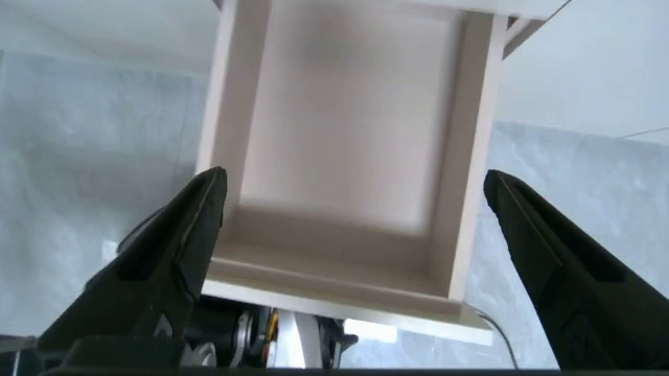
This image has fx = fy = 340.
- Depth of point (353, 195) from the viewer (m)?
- 0.549 m
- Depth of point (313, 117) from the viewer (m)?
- 0.545 m
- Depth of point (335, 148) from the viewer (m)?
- 0.546 m
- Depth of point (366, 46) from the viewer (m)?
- 0.523 m
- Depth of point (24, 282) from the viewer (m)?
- 1.017 m
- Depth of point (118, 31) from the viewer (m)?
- 0.587 m
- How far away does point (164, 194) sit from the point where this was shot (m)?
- 0.956 m
